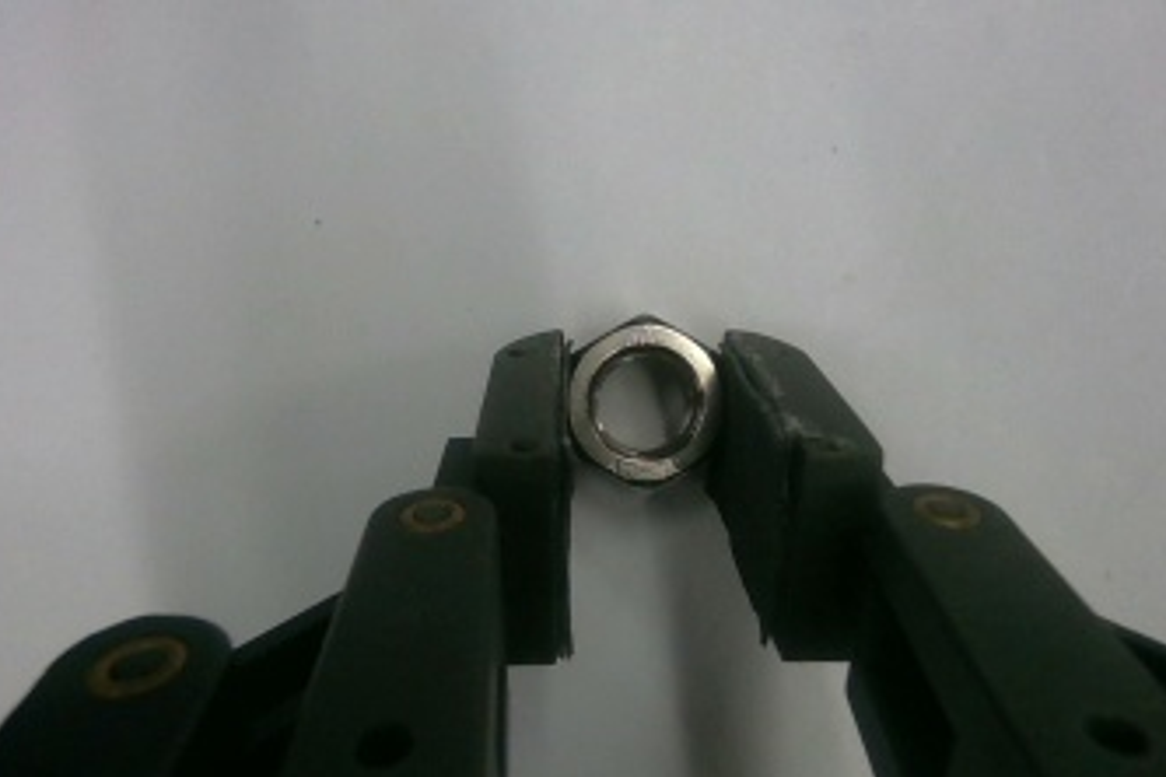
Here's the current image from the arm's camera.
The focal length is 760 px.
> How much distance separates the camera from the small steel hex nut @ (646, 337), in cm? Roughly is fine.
9 centimetres.
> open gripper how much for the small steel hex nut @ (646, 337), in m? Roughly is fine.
0.02 metres.
